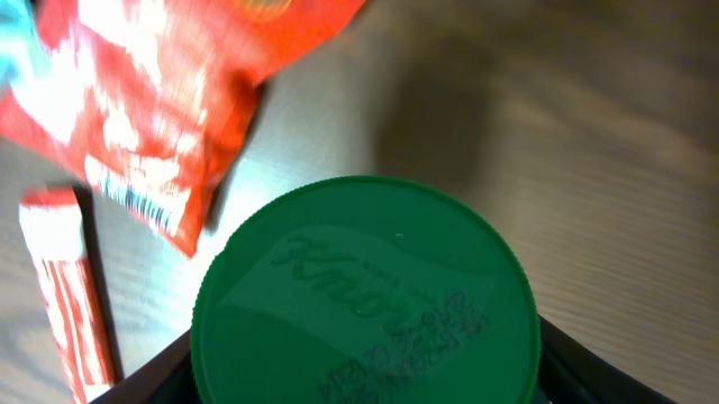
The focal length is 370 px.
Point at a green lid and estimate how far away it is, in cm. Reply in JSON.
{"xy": [360, 296], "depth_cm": 6.0}
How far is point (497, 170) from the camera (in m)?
0.183
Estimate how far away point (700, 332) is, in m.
0.207
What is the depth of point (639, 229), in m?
0.191
